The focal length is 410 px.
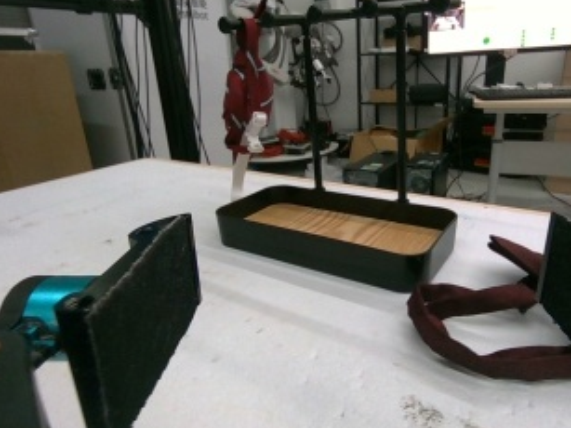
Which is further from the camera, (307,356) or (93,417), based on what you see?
(307,356)

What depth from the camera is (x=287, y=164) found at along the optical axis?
10.118 feet

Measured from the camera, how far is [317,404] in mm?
193

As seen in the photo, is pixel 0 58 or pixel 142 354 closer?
pixel 142 354

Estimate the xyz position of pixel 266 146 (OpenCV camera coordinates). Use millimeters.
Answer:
(-128, -497, 2998)

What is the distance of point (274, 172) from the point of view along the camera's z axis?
3164 mm

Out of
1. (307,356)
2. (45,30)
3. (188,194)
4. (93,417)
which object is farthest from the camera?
(45,30)

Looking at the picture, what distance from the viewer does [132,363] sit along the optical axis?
0.239 feet

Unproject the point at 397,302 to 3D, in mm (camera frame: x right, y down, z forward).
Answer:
(75, 59, 265)

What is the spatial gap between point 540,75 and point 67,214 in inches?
113.06

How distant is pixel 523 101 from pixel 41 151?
6.331ft

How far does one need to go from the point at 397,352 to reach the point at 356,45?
11.025 feet

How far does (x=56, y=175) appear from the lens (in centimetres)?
192.7

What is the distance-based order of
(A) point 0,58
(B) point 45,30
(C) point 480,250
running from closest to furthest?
1. (C) point 480,250
2. (A) point 0,58
3. (B) point 45,30

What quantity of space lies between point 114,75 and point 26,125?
503 mm

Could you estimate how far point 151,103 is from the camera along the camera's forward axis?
1.653 metres

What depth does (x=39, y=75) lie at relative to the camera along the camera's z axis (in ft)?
5.880

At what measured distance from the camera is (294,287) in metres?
0.296

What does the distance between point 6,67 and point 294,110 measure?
196.8 centimetres

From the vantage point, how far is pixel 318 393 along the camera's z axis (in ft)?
0.654

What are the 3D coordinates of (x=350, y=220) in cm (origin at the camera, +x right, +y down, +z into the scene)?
(6.2, 0.6, 38.0)

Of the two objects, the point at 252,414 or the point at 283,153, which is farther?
the point at 283,153

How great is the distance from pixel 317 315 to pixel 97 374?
208 millimetres
